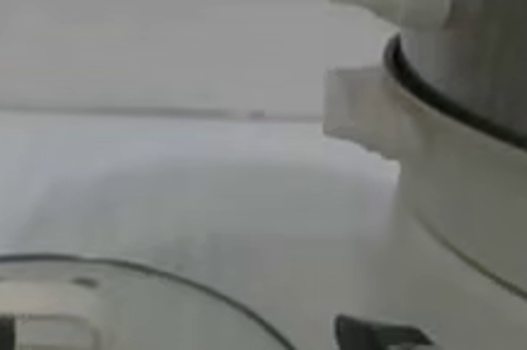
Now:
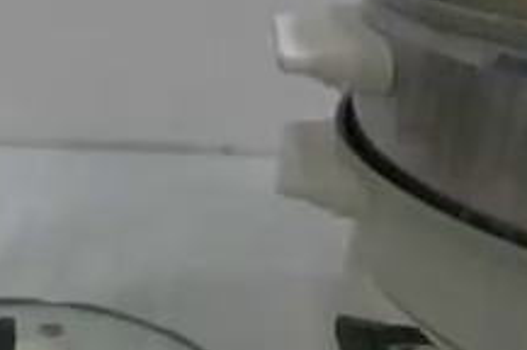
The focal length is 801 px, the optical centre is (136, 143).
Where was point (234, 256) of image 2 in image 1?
[269, 216]
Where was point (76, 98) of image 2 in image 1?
[105, 62]
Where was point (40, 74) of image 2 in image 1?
[68, 37]
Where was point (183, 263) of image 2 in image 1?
[217, 223]
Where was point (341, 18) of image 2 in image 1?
out of view
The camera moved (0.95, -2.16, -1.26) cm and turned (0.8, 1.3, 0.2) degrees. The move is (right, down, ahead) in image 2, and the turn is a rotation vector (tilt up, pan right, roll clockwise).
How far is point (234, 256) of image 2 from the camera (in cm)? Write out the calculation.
Same point in image 1: (269, 216)
Lens distortion: small
Without the rotation = (269, 216) rotated by (-0.8, -1.3, -0.2) degrees = (251, 227)
Shift in y = 227 - 256 = -29 px
Pixels from centre = 227 - 143 = 84 px
Depth = (focal length * move down - pixels from centre * move ahead) / shift = (801 * (-2.16) - 84 * (-1.26)) / (-29) = (-1730.16 - (-105.84)) / (-29) = -1624.32 / (-29) = 56.0 cm
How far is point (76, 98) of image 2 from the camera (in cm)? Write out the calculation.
Same point in image 1: (105, 62)
Lens distortion: small
Without the rotation = (105, 62) rotated by (-0.8, -1.3, -0.2) degrees = (87, 73)
Shift in y = 73 - 98 = -25 px
Pixels from centre = 73 - 143 = -70 px
Depth = (focal length * move down - pixels from centre * move ahead) / shift = (801 * (-2.16) - (-70) * (-1.26)) / (-25) = (-1730.16 - 88.2) / (-25) = -1818.36 / (-25) = 72.7 cm
